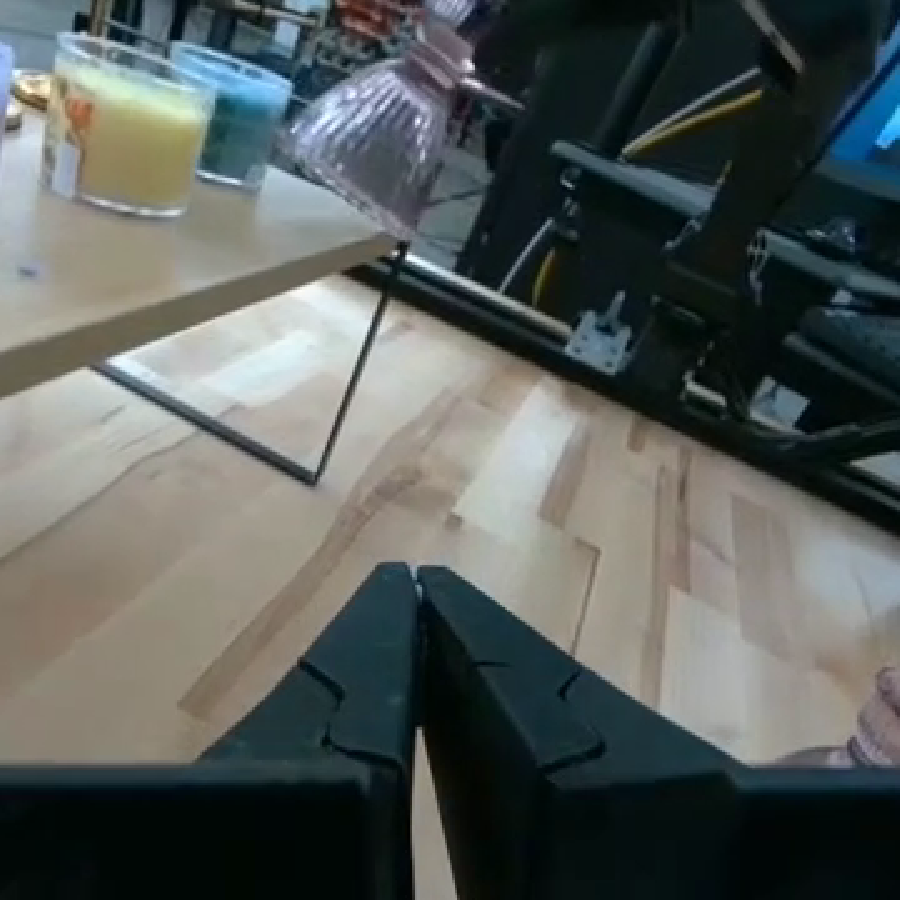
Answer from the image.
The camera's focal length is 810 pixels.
In reality, the yellow candle seen at (126, 128) is 46 millimeters wide.
From where the picture was taken, the yellow candle seen at (126, 128) is about 250 millimeters away.
The vector from the blue candle seen at (253, 91) to the yellow candle seen at (126, 128) has a length of 89 millimeters.
